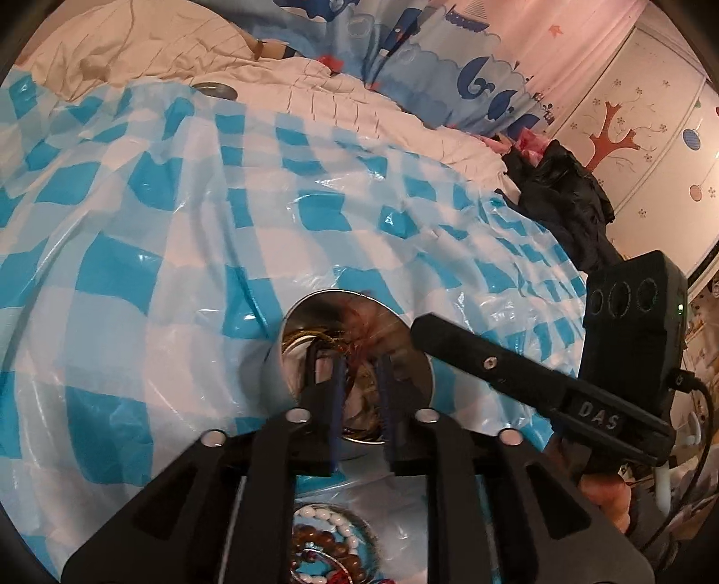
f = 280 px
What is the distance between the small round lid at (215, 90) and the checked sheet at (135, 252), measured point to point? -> 17.4 inches
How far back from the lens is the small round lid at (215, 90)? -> 14.7 inches
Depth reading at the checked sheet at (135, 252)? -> 5.7 inches
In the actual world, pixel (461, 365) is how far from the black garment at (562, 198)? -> 35.8 inches
